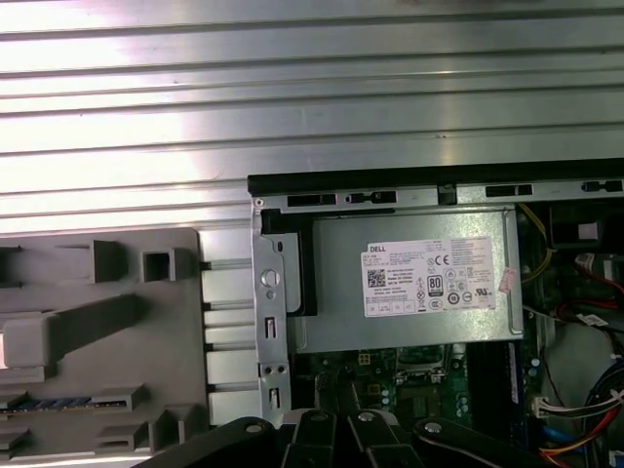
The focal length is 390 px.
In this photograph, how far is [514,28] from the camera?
1.290 ft

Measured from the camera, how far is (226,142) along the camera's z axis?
38.5cm

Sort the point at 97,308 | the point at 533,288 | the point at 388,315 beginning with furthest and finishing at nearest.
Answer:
the point at 533,288, the point at 97,308, the point at 388,315

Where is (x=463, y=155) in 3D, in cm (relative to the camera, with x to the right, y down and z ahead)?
(15.5, -8.5, 39.0)

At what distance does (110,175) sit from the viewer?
0.38 metres

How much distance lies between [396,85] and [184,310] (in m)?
0.31

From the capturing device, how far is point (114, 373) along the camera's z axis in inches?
14.58

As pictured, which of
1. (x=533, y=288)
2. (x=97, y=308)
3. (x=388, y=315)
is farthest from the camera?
(x=533, y=288)

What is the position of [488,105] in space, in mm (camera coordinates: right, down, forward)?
(182, -136, 392)

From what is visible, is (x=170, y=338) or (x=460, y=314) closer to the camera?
(x=460, y=314)

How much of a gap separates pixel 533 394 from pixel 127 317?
1.262 ft

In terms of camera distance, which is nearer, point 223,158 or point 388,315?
point 388,315

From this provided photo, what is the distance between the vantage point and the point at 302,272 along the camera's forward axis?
212 mm

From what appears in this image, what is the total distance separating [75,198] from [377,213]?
318mm

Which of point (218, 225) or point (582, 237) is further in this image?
point (218, 225)

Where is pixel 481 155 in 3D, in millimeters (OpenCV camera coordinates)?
(173, -85, 390)

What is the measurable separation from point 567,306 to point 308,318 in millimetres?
244

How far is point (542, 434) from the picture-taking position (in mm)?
343

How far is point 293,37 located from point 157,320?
31.3 centimetres

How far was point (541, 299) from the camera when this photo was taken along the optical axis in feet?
1.22

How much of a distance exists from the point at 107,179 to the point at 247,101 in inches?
6.28

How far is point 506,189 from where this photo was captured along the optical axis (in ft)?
0.71

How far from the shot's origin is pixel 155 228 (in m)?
0.38
